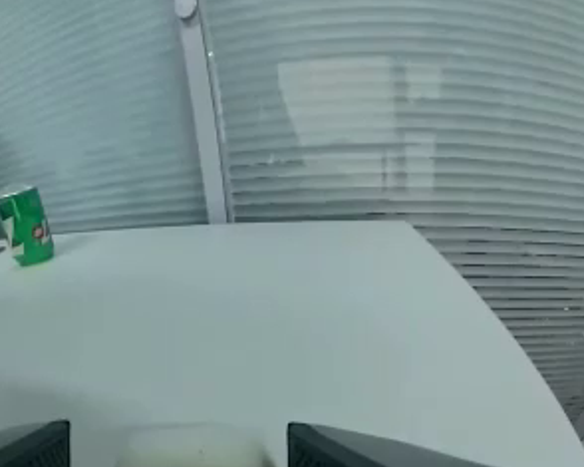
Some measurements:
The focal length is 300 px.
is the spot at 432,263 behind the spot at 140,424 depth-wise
Yes
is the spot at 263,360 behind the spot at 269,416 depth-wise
Yes
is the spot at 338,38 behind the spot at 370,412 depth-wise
Yes
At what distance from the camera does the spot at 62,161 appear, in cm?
47
